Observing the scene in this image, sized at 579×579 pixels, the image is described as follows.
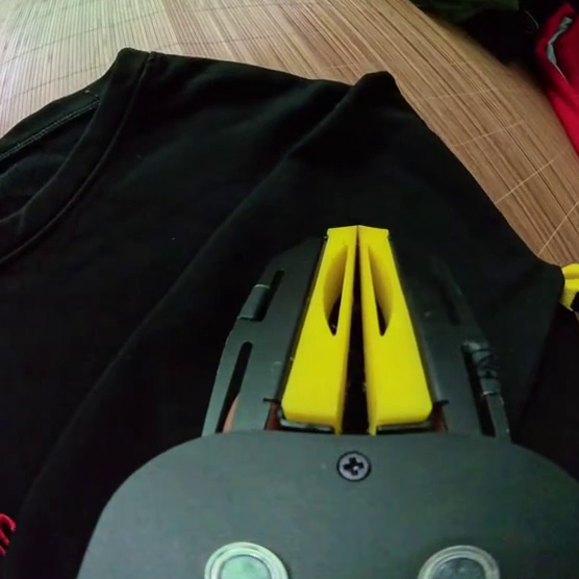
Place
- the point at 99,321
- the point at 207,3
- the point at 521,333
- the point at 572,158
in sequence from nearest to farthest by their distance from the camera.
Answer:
the point at 99,321
the point at 521,333
the point at 207,3
the point at 572,158

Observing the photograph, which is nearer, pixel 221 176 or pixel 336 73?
pixel 221 176

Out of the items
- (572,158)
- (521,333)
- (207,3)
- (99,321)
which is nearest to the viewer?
(99,321)

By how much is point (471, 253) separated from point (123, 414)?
0.302 meters

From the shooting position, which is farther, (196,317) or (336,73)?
(336,73)

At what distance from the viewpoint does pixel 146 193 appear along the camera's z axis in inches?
8.06

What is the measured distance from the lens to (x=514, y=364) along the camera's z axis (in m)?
0.212

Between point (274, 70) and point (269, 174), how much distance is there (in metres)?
0.130

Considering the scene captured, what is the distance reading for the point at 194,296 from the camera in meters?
0.191

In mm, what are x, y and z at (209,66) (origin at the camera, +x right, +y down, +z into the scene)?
(-88, -205, 225)

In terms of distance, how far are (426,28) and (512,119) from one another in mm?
260

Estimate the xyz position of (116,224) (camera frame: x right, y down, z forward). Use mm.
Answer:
(-129, -41, 196)

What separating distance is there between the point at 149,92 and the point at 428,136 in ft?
0.887

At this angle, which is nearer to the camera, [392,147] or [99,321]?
[99,321]

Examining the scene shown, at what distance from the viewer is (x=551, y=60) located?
437mm

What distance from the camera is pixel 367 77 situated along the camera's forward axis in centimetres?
23.1

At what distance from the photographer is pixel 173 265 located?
19.6cm

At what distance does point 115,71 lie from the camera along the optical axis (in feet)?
0.641

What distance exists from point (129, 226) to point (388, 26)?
0.515 metres

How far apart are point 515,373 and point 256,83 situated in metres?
0.369

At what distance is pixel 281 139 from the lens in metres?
0.237

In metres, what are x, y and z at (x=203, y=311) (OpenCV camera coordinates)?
(-0.055, 0.015, 0.189)

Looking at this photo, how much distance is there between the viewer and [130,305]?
0.608 ft
